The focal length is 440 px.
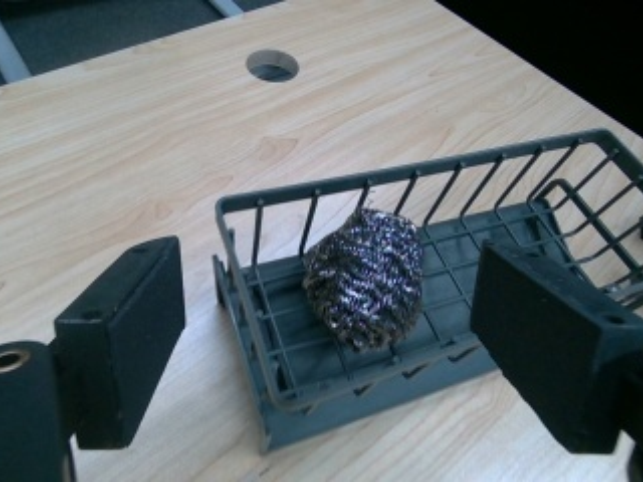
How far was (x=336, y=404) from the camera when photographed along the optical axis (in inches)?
9.18

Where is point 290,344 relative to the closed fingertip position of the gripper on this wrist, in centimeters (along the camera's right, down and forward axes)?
(-1.7, 4.7, 11.4)

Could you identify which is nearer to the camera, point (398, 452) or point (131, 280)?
point (131, 280)

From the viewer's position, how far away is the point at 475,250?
0.935ft

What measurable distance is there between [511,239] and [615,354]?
236 millimetres

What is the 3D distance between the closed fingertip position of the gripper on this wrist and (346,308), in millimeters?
73

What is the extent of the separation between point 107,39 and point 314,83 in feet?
4.241

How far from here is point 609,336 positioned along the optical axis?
0.227 feet

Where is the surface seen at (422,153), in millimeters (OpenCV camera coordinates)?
(85, -74, 378)

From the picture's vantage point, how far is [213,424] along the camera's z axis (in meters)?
0.229

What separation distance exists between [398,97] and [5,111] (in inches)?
13.11

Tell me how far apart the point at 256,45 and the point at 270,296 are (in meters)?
0.288

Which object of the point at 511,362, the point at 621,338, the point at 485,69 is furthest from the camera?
the point at 485,69

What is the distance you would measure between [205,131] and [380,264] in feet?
0.729

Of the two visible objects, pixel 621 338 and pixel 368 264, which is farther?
pixel 368 264

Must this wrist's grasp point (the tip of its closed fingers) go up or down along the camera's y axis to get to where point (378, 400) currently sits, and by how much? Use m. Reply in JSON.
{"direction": "down", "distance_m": 0.080}

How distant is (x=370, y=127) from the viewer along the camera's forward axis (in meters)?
0.384

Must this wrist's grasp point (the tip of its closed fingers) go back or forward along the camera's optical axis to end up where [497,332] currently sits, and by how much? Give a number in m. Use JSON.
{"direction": "back", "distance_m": 0.019}

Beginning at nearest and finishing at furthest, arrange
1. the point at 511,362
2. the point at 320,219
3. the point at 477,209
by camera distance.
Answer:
the point at 511,362
the point at 320,219
the point at 477,209

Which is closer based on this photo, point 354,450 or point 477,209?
point 354,450

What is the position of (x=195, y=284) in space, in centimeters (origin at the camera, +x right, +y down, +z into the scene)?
(-8.0, 2.7, 27.2)

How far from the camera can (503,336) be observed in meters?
0.093

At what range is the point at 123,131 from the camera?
13.00 inches

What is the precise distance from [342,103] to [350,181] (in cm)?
21.2

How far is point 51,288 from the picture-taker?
0.251 metres

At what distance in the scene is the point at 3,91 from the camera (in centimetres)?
32.9

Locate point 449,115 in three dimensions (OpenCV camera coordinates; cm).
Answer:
(11.7, -11.6, 41.3)
